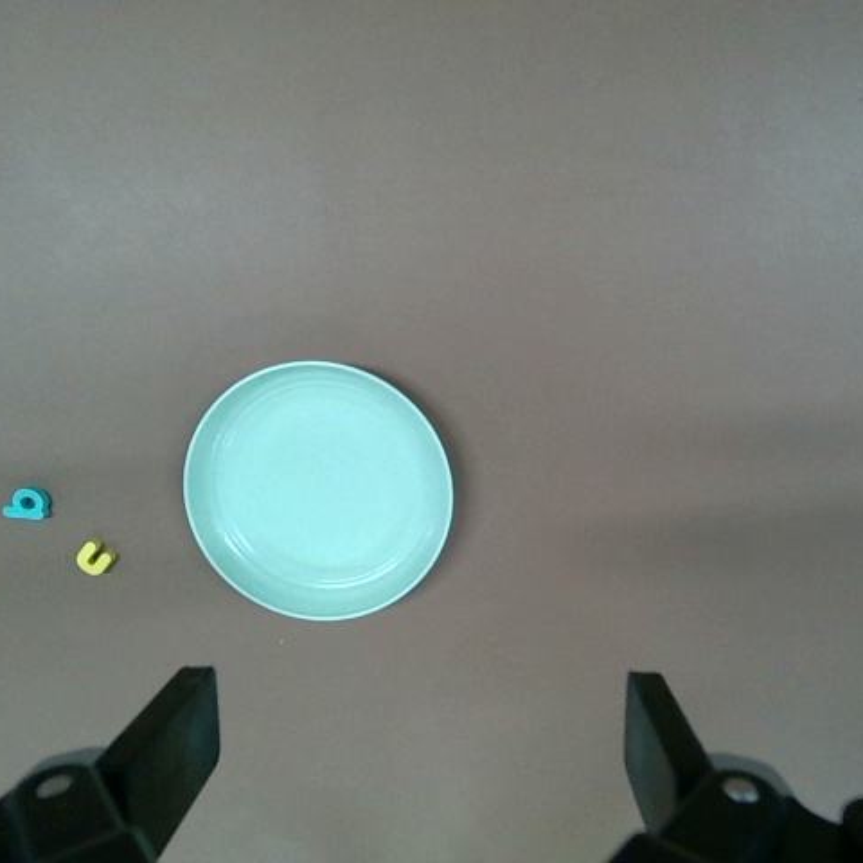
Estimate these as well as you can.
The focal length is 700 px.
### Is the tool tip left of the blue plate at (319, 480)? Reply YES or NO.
NO

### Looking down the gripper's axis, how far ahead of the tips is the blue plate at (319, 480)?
about 367mm

